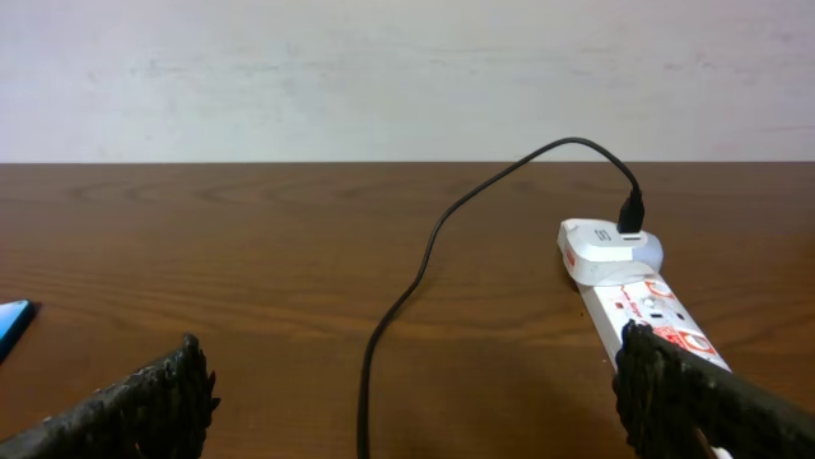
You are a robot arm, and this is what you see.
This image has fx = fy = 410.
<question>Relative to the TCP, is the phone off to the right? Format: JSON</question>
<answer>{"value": false}</answer>
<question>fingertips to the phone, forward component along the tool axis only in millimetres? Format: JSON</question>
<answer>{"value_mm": 217}</answer>
